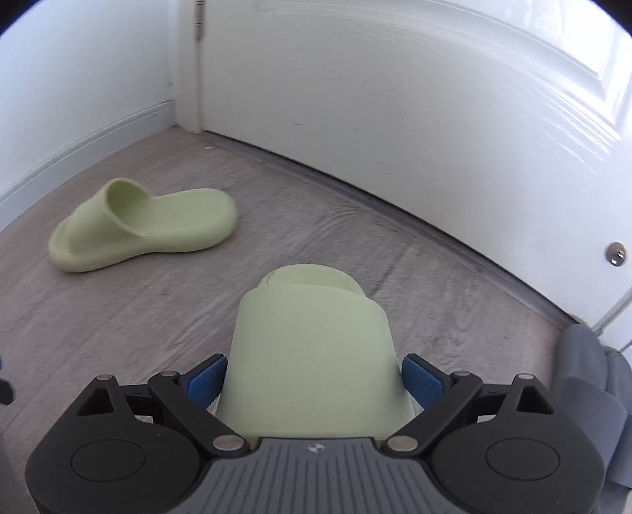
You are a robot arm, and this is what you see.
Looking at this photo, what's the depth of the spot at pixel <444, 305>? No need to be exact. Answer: 34 centimetres
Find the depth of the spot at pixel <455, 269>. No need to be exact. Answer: 38 centimetres
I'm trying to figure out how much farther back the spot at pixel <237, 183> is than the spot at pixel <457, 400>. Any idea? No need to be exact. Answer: 39 centimetres
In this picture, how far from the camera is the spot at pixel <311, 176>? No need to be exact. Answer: 46 centimetres
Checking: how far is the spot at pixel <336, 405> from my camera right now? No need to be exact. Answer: 9 centimetres
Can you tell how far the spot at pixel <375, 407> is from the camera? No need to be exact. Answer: 9 centimetres
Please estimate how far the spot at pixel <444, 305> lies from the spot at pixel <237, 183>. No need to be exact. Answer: 36 centimetres
